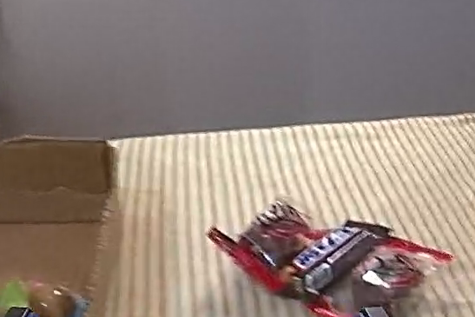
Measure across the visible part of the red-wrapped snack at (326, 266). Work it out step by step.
True size: about 12.3 cm
Endpoints: (208, 237), (413, 288)
Size in the image = sqrt((413 - 208)^2 + (288 - 237)^2) = 211 px
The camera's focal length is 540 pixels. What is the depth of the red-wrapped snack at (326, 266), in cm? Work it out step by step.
Distance from the camera = focal length * true size / size in the image = 540 * 12.3 / 211 = 31.5 cm
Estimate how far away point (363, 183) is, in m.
0.40
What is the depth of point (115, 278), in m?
0.33
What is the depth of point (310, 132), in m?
0.46
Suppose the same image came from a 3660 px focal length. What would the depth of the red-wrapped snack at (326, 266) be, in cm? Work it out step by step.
Distance from the camera = focal length * true size / size in the image = 3660 * 12.3 / 211 = 213.4 cm
